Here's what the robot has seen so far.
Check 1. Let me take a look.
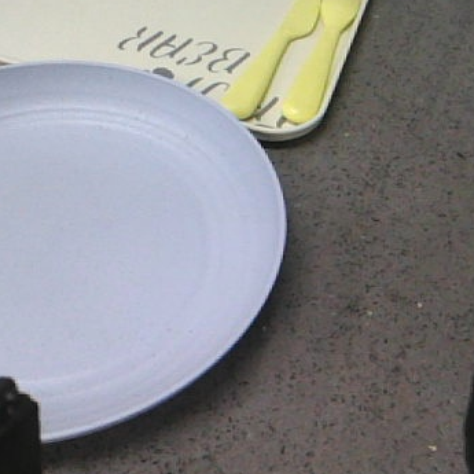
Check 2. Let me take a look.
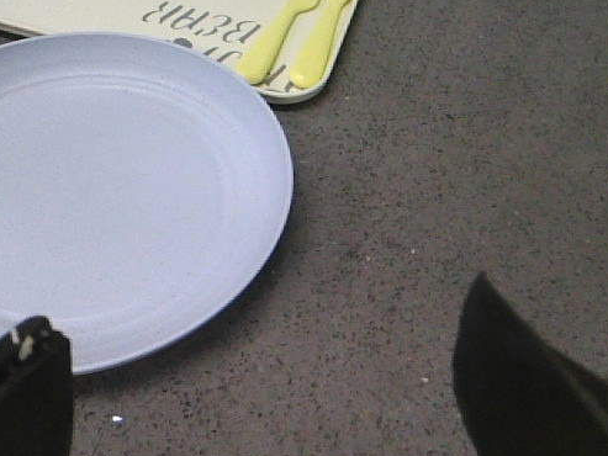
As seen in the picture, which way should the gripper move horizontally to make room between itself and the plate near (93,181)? Right
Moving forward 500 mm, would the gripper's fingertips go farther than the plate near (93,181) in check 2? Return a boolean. True
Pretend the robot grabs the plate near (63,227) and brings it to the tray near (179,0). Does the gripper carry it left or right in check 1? Right
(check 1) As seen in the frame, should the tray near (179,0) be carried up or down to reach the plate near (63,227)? Down
